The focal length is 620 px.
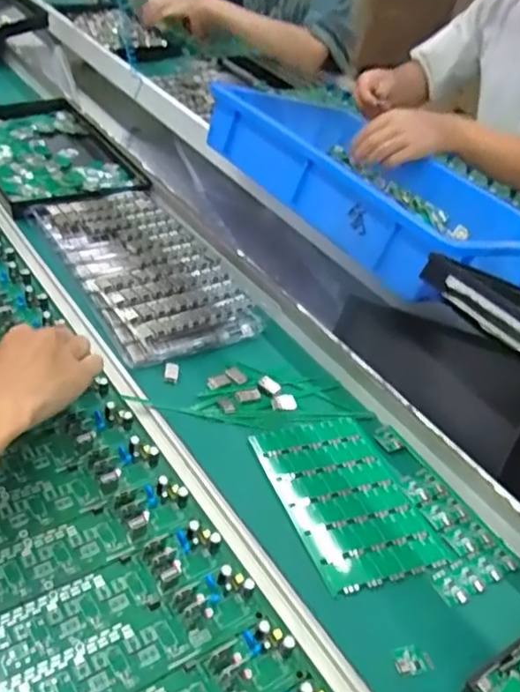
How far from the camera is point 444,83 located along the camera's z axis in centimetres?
133.7

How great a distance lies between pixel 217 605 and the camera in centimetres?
43.7

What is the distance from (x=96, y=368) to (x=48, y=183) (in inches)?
18.09

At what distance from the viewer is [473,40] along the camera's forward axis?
4.223 feet

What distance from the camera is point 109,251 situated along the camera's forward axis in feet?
2.459

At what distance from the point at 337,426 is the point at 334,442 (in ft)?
0.076

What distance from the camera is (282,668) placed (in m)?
0.416

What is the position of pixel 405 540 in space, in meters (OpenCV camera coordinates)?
(0.119, 0.162, 0.510)

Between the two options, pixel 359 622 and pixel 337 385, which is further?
pixel 337 385

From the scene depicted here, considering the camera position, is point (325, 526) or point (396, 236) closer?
point (325, 526)

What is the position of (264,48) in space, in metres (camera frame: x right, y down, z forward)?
(0.003, -0.676, 1.509)

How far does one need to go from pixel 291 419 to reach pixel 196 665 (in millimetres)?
253

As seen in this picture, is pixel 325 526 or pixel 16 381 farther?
pixel 325 526

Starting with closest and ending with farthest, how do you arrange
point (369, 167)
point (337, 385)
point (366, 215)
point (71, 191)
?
point (337, 385) → point (366, 215) → point (71, 191) → point (369, 167)

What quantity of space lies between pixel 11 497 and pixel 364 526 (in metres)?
0.291

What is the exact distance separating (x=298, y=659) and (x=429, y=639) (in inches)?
3.88

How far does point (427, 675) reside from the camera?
424mm

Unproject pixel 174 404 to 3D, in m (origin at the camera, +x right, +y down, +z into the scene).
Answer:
(-0.084, 0.058, 0.591)

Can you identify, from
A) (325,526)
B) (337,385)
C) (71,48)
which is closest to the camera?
(325,526)

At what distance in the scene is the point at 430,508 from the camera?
54.2 cm

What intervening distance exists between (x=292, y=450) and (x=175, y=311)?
199 mm

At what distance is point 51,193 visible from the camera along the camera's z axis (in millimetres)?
845

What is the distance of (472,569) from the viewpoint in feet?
1.647
